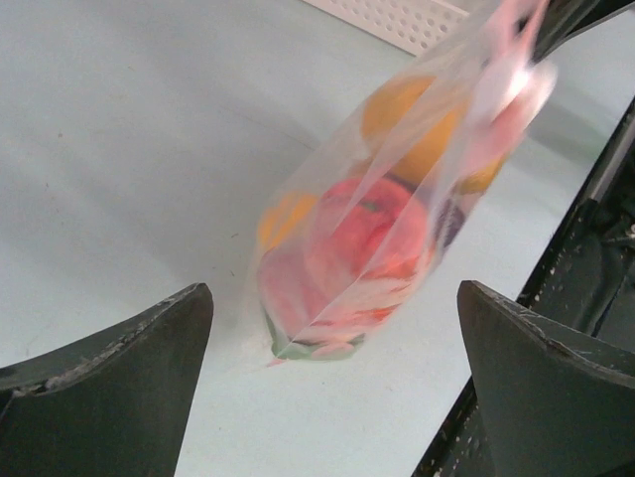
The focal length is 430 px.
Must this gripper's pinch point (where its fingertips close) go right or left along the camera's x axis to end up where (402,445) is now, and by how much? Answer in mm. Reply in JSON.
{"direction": "right", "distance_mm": 62}

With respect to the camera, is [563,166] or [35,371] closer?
[35,371]

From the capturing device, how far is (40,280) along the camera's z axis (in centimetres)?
38.1

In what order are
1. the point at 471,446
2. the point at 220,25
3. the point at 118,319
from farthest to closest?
the point at 220,25
the point at 118,319
the point at 471,446

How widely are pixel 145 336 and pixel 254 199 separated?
0.322 metres

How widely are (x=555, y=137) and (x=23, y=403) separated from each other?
511 millimetres

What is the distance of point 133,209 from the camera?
0.409 meters

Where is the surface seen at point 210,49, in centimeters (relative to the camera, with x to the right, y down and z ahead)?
(-12.0, -21.4, 48.8)

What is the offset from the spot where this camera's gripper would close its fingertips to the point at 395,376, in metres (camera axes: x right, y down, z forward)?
(0.060, 0.096, 0.207)

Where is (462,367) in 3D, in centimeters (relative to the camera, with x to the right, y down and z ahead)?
(12.5, 11.0, 35.9)

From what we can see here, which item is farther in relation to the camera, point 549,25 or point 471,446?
point 471,446

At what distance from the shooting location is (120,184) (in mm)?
419

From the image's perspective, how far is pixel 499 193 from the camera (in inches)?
16.73

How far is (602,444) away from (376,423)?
11.76 inches

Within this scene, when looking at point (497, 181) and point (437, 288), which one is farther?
point (497, 181)

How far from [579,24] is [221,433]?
342mm

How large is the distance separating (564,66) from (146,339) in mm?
563

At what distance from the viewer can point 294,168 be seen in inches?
16.94

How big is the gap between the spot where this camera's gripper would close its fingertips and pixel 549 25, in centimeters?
11.0

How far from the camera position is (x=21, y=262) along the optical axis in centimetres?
38.7

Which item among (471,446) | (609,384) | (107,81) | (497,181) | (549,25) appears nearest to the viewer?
(609,384)

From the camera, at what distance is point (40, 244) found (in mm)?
394

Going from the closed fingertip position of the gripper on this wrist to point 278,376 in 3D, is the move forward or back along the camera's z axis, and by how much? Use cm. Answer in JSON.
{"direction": "forward", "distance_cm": 20.5}

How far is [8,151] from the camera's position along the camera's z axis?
1.412 feet

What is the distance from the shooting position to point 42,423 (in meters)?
0.066

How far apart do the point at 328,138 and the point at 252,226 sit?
0.407ft

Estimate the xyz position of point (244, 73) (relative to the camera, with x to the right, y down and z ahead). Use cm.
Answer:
(-8.0, -18.3, 47.6)
